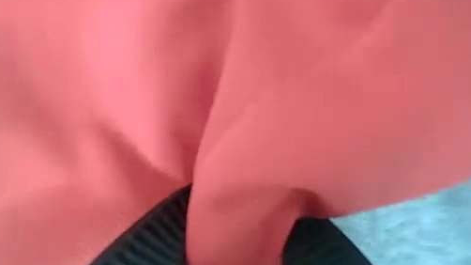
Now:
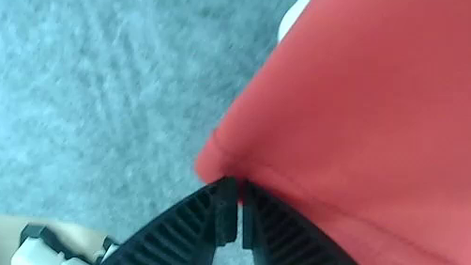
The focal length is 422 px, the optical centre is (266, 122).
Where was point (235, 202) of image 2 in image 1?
moved
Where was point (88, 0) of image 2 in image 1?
out of view
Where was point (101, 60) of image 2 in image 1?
out of view
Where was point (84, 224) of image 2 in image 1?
out of view
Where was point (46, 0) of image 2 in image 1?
out of view
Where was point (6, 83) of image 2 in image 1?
out of view
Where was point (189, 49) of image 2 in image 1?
out of view
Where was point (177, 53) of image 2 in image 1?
out of view
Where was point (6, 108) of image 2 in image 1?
out of view
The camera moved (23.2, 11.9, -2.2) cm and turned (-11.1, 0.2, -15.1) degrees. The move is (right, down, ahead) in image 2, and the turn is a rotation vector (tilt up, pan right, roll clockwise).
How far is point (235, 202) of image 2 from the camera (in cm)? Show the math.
Same point in image 1: it moved, so can't triangulate
Estimated depth ≈ 12.2 cm
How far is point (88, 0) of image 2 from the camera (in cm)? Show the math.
Same point in image 1: out of view, so can't triangulate
Estimated depth ≈ 16.0 cm
